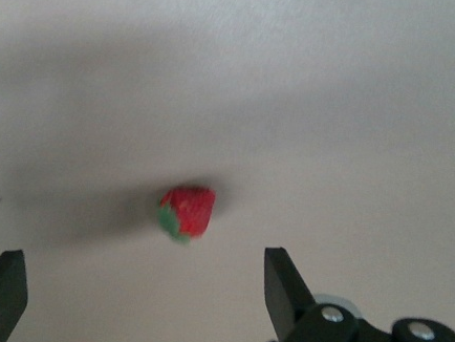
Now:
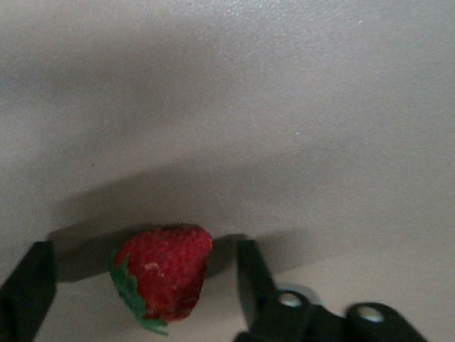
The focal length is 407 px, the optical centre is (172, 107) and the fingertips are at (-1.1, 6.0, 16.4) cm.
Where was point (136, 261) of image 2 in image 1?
[174, 202]
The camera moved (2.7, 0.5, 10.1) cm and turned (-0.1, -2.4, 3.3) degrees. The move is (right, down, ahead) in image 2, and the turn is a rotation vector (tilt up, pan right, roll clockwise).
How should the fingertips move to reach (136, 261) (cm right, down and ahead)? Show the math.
Same point in image 1: (174, 202)
Lens distortion: small
Corrected for the turn = (174, 202) rotated by (0.1, 2.4, -3.3) degrees = (197, 201)
Disparity in x = 197 - 136 = 61 px
Pixels from centre = 197 - 172 = 25 px
Depth = (focal length × move right - pixels from centre × move ahead) / disparity = (407 × 2.7 - 25 × 10.1) / 61 = (1098.9 - 252.5) / 61 = 846.4 / 61 = 13.9 cm
Right of the camera = (x - centre x) × depth / focal length = (136 - 172) × 13.9 / 407 = -1.2 cm
Down from the camera = (y - centre y) × depth / focal length = (261 - 107) × 13.9 / 407 = 5.3 cm
Offset = (right, down, depth) - fingertips = (-1.2, 5.3, 13.9) - (-1.1, 6.0, 16.4) = (-0.1, -0.7, -2.5) cm
Between the fingers? yes
